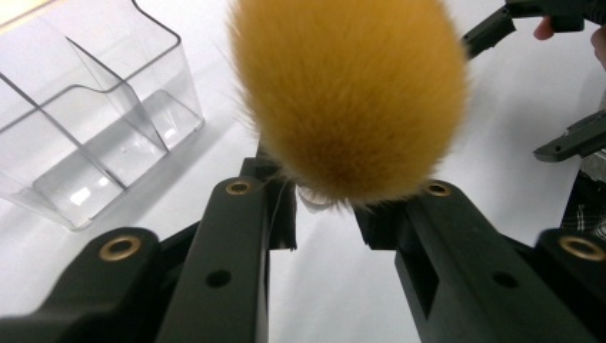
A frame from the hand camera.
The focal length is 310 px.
The distance from the brush at (348, 97) to the spot at (315, 273) is 7 in.
The distance between the camera and the spot at (346, 327) comes out to 8 in.
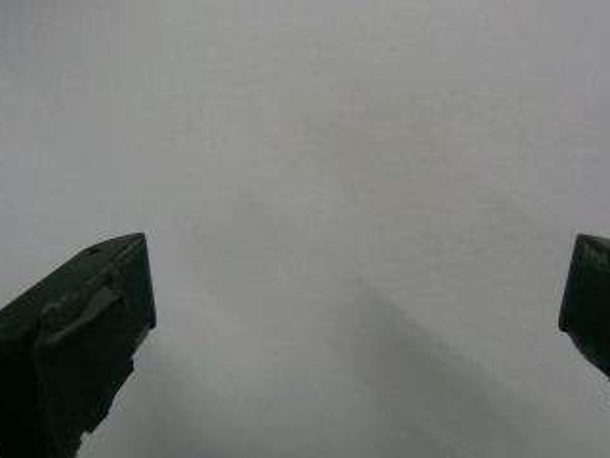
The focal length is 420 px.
The distance from the spot at (370, 182) to the plain white tabletop at (342, 144) is 1 in.
The distance between the camera and the plain white tabletop at (342, 144) comes out to 7 in.
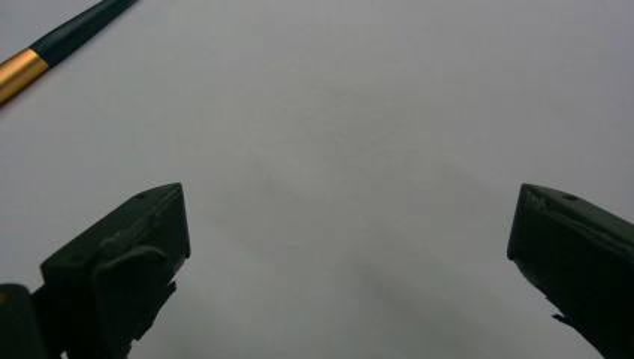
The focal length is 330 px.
The distance from the spot at (379, 229) to the brush at (51, 45) is 11 in.
The distance between the camera and the brush at (51, 45) comes out to 10 in.
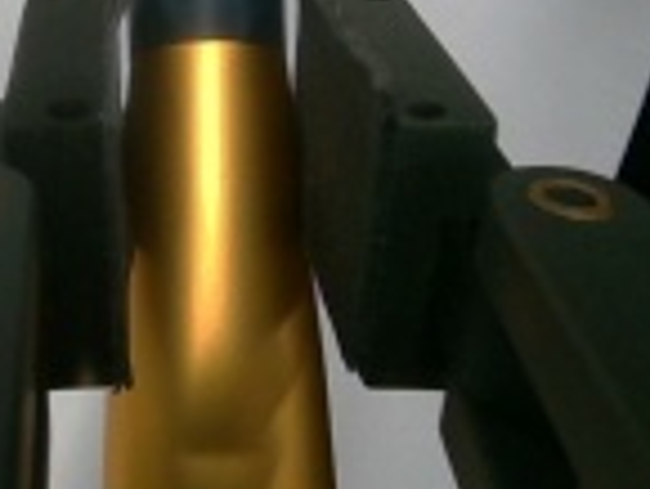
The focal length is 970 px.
The distance between the camera and the spot at (78, 6) comes out to 4 in.
